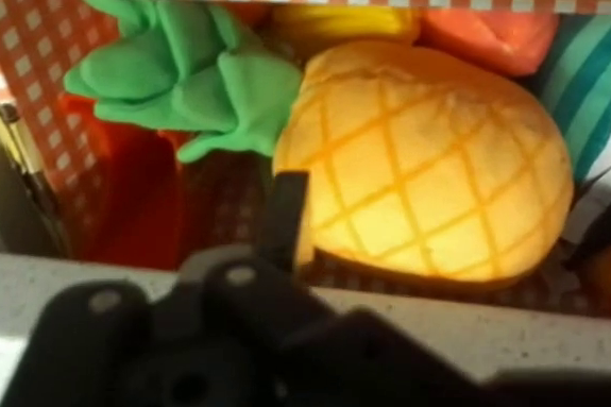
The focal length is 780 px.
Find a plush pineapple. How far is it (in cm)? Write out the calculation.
Position in the image: (428, 149)
Edge pixels: (288, 123), (566, 211)
Size in pixels = √((566 - 288)² + (211 - 123)²) = 292 px
Real size ≈ 9.1 cm
Distance from the camera = focal length × real size / size in pixels = 780 × 9.1 / 292 = 24.3 cm
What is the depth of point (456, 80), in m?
0.241
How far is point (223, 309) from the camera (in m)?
0.108
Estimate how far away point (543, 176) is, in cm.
23.6
